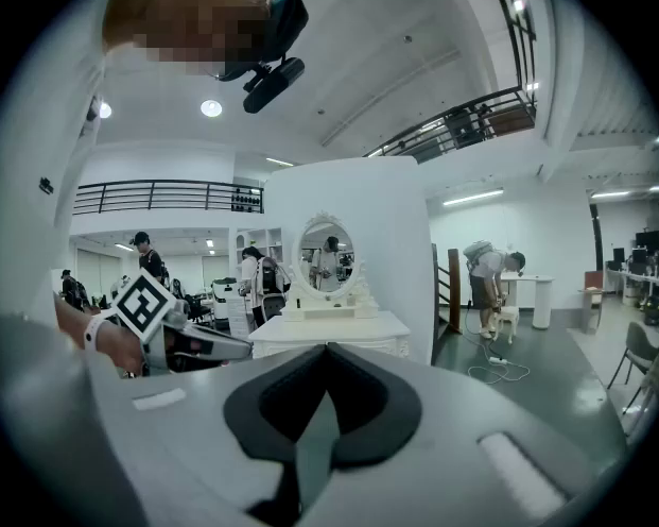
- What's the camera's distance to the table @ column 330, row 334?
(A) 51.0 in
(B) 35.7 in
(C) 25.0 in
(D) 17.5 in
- B
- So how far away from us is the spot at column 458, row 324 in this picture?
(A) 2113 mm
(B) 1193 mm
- A
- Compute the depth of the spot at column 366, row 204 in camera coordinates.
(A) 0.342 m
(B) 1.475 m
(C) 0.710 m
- B
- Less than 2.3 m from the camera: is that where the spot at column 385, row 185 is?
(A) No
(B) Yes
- B
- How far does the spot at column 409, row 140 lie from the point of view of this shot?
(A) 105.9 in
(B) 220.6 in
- A
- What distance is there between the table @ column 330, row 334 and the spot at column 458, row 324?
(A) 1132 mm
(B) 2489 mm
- B
